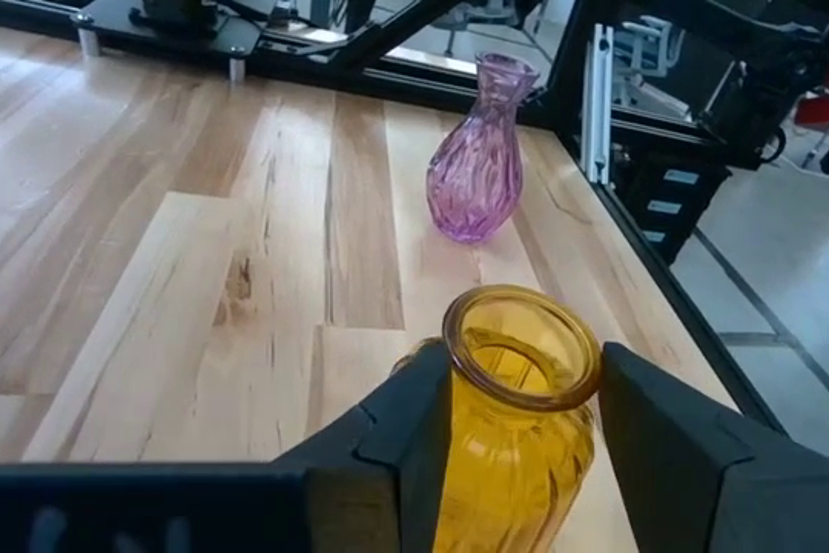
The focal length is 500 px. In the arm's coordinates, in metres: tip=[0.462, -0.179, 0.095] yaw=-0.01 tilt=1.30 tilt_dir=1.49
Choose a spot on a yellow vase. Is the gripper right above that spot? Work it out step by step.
Yellow vase: pixel (515, 403)
Where the gripper would land: (525, 384)
Offset right in the picture: about -0.006 m
Offset up in the picture: about -0.014 m
Picture right, in the arm's axes = (cos(yaw), sin(yaw)) = (cos(-0.01), sin(-0.01)) = (1.000, -0.010)
Picture up, in the arm's axes = (-sin(yaw), cos(yaw)) = (0.010, 1.000)
Move = offset right * picture right + offset up * picture up = -0.006 * (1.000, -0.010) + (-0.014) * (0.010, 1.000) = (-0.006, -0.014) m
New position = tip + move = (0.462, -0.179) + (-0.006, -0.014) = (0.456, -0.193) m
Distance to move = sqrt((-0.006)^2 + (-0.014)^2) = 0.015 m
Lined up (within 0.02 m)? 0.015 < 0.02, so yes
